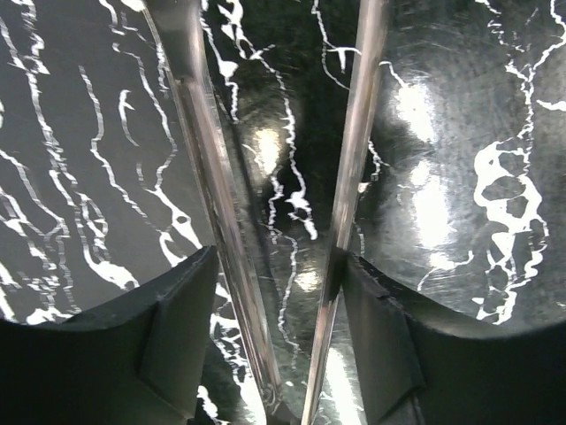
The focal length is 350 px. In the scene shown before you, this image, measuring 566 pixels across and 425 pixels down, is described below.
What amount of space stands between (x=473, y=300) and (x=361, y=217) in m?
0.071

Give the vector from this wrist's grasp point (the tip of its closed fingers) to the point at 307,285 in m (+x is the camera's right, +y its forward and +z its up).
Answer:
(0.014, 0.039, -0.019)

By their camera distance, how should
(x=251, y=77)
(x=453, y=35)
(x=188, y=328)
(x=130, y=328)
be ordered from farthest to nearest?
(x=251, y=77), (x=453, y=35), (x=188, y=328), (x=130, y=328)

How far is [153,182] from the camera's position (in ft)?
0.607

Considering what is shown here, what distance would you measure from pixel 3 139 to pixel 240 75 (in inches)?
5.75

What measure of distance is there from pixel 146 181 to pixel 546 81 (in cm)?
18.9

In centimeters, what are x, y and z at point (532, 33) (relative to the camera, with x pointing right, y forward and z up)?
(9.6, 13.2, 7.0)

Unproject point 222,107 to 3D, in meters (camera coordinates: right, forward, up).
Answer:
(-0.030, 0.164, 0.052)

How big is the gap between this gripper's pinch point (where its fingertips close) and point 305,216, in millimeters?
34

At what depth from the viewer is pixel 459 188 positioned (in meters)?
0.156

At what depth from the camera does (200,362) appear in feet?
0.406

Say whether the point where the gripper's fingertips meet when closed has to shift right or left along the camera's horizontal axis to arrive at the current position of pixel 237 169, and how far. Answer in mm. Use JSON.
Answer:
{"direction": "left", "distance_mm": 22}

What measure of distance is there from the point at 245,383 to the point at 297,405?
3.6 centimetres

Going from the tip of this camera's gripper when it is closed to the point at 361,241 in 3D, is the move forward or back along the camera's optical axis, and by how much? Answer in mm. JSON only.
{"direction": "forward", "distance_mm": 24}

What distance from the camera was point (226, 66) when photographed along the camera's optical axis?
15.8 cm

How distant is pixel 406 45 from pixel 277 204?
0.091 metres

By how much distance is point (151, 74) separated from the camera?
0.166 metres

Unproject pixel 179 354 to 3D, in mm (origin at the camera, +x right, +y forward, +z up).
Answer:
(-30, 97, -39)

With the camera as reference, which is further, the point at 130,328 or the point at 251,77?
the point at 251,77

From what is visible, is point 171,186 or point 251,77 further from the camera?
point 171,186

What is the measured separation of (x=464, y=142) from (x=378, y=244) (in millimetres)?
61

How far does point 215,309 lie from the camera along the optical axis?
0.675 feet

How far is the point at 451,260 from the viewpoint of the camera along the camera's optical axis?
0.550 ft

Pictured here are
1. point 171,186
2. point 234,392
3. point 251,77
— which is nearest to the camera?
point 251,77

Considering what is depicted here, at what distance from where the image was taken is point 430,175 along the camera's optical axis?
0.156 m

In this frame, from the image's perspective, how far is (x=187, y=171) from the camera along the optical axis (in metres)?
0.179

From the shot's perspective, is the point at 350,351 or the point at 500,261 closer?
the point at 500,261
